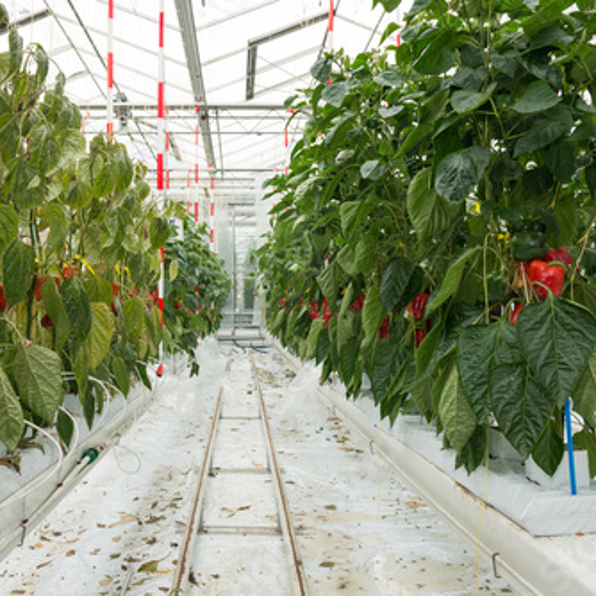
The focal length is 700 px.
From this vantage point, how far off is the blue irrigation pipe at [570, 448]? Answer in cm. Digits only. 112.6
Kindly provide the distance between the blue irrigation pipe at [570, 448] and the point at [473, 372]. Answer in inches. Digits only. 9.8
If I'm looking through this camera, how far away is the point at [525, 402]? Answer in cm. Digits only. 98.2
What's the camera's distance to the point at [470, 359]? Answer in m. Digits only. 1.038
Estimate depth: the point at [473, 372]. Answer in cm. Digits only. 103.2
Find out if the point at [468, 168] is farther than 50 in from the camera no
